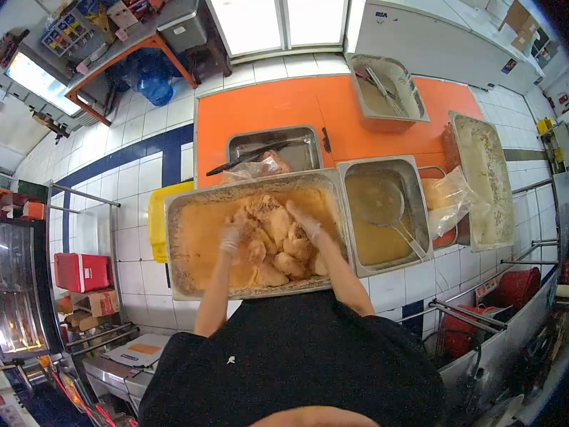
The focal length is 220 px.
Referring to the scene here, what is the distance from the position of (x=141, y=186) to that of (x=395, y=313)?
2.30 metres

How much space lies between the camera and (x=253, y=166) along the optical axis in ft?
2.14

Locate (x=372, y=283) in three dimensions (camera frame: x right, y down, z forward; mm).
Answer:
(626, 486, 1399)

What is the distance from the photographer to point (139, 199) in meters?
1.58

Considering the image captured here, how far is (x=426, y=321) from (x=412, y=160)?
56.54 inches

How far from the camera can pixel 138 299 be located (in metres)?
1.46

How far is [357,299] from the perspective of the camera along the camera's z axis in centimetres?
44.0

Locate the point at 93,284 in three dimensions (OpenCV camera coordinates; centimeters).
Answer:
(-148.9, 56.9, 116.2)

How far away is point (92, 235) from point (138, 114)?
1274 millimetres

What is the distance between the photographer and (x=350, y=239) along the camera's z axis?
554 mm

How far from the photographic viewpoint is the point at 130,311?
1409 millimetres

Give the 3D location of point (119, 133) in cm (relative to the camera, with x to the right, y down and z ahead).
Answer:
(-169.8, -84.2, 168.7)

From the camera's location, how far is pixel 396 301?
1368mm

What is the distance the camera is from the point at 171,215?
59.9cm

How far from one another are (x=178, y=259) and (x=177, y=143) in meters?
1.41

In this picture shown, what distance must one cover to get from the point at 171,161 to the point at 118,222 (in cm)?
75.6

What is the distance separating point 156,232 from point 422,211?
1136 millimetres

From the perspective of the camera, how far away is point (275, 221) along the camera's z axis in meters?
0.63
